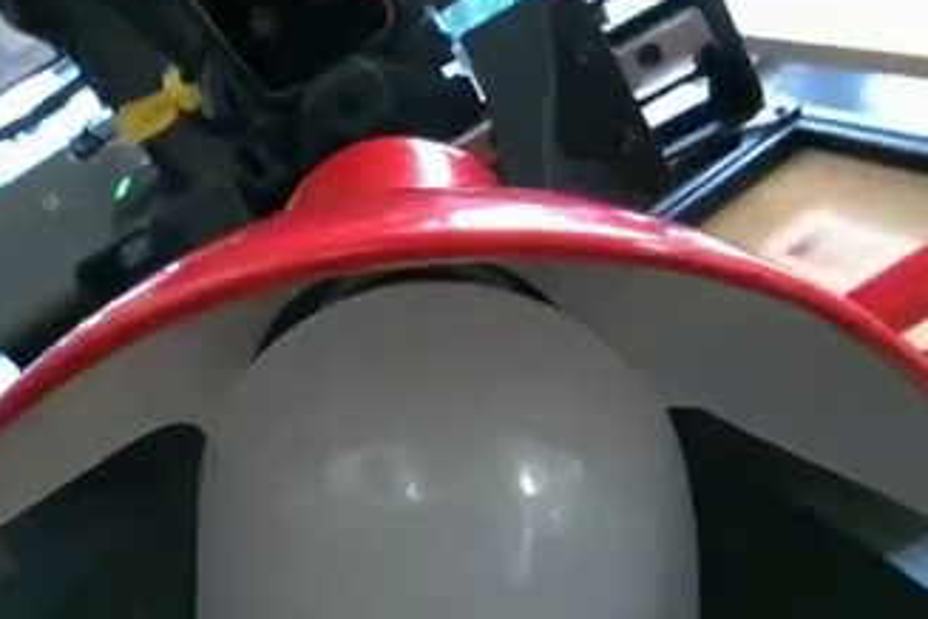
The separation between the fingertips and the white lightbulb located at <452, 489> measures 2.7 centimetres.
